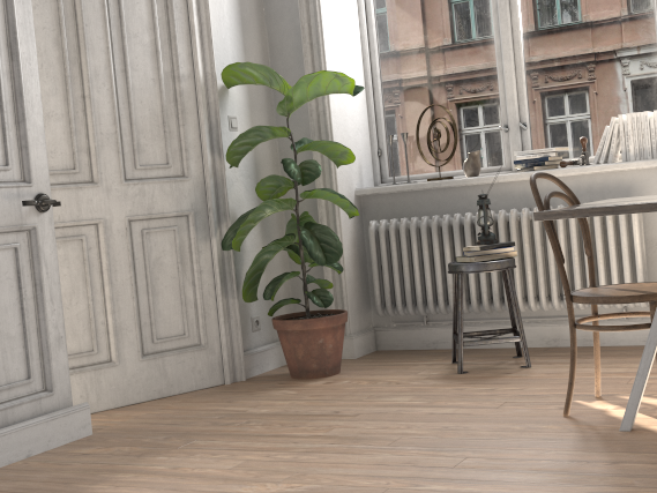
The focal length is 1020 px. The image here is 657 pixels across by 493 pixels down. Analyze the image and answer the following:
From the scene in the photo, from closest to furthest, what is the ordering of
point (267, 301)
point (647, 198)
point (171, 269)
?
point (647, 198) < point (171, 269) < point (267, 301)

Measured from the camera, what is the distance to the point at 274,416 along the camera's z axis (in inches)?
171

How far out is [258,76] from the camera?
5291 millimetres

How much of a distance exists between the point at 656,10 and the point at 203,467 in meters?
2.97

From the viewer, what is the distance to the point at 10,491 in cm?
354

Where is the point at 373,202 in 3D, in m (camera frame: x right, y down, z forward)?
(0.26, -0.25, 5.88)

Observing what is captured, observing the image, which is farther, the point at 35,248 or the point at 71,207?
the point at 71,207

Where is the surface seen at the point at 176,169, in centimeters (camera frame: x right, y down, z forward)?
(-76, -39, 515)

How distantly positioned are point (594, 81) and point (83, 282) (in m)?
2.85

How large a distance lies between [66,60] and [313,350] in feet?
6.01

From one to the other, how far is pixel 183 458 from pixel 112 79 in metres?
2.03

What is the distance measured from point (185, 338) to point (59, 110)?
1273mm

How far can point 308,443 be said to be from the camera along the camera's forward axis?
378 cm

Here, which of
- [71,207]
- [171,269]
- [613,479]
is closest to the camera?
[613,479]

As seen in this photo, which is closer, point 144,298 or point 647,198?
point 647,198

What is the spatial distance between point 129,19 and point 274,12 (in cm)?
103

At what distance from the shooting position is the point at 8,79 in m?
4.15

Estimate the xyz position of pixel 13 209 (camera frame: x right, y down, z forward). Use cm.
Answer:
(-125, -15, 410)

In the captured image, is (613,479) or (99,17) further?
(99,17)

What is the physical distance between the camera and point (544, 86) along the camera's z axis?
558cm

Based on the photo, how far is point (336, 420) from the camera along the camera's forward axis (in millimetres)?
4132

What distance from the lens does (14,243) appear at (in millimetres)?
4127

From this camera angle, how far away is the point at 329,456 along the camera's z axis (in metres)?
3.56
